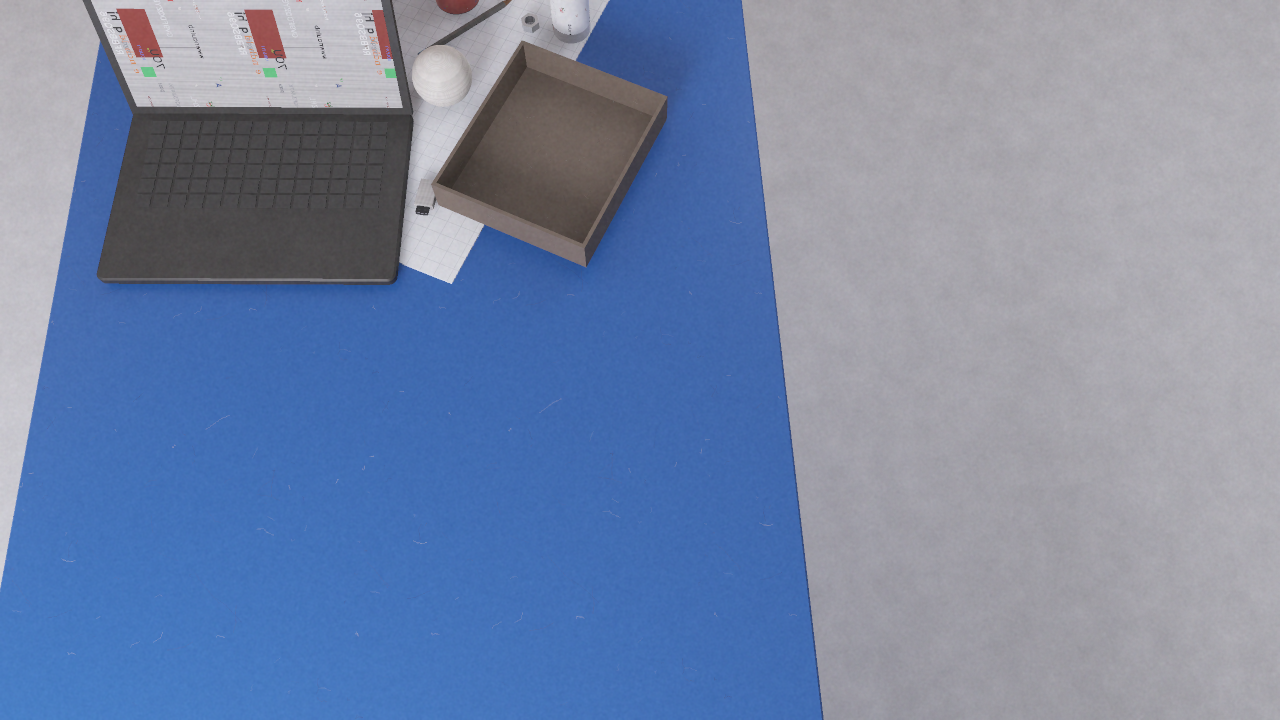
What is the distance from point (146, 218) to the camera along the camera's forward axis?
3.532 feet

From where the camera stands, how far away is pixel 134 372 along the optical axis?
3.367ft

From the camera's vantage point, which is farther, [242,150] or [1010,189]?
[1010,189]

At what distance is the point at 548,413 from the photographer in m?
1.011

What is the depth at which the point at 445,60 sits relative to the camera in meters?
1.090

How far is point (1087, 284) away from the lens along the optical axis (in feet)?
6.724

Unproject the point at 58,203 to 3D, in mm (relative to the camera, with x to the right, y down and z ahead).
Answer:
(-1227, -330, 2112)

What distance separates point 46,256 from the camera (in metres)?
2.066

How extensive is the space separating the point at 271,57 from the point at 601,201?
38.5 cm

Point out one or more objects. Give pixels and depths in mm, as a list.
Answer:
- tray (551,152): 1120 mm
- laptop (257,141): 1112 mm

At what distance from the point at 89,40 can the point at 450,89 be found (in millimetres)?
1624

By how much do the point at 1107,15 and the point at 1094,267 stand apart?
2.180 feet

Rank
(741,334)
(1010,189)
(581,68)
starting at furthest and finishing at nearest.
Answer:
(1010,189)
(581,68)
(741,334)

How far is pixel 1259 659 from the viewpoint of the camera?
1.775 metres

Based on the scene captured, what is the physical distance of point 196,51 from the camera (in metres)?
1.068

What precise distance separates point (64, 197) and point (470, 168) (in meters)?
1.445

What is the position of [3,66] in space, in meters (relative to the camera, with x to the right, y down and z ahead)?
(-1.426, -0.658, 2.243)

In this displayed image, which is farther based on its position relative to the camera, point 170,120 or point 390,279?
point 170,120
